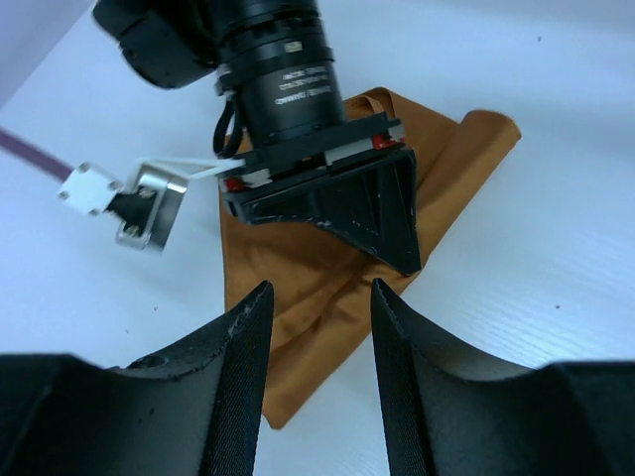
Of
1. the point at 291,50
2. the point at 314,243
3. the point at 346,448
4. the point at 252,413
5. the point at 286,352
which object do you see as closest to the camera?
the point at 252,413

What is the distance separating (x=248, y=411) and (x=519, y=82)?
31.5 cm

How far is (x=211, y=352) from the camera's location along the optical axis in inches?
3.23

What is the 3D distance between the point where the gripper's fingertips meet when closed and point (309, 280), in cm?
13.6

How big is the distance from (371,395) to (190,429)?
20.7 centimetres

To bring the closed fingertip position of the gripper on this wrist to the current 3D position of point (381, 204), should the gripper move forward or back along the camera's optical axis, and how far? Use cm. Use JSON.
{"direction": "forward", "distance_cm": 7.8}

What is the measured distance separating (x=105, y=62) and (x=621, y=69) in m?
0.504

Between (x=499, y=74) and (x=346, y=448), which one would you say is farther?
(x=499, y=74)

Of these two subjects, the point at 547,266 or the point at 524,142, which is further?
the point at 524,142

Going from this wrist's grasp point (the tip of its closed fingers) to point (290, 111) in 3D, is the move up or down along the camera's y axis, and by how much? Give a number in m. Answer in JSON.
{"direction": "up", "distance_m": 0.082}

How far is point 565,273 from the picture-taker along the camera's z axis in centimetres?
24.7

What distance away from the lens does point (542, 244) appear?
256mm

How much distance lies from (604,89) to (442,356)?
0.304 m

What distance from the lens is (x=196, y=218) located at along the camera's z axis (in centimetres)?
33.2

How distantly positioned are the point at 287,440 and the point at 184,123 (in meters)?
0.296

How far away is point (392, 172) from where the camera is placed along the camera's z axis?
22.4 cm

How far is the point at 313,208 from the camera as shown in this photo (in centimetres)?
20.5

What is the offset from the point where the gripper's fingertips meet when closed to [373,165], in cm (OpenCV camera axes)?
(2.9, -5.9, 6.0)

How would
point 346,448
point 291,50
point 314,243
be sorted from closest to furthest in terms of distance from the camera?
point 291,50 → point 346,448 → point 314,243

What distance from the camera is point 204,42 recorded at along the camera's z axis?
216mm

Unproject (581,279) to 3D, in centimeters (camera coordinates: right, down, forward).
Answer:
(16.3, 2.5, 24.3)

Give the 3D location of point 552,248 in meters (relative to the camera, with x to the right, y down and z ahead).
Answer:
(0.151, 0.006, 0.254)

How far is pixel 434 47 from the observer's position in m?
0.336

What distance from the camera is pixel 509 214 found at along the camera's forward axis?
10.58 inches

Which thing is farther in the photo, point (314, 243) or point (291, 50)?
point (314, 243)

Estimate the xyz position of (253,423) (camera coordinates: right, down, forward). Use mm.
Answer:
(-20, 53, 112)

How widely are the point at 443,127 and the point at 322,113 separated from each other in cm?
13.9
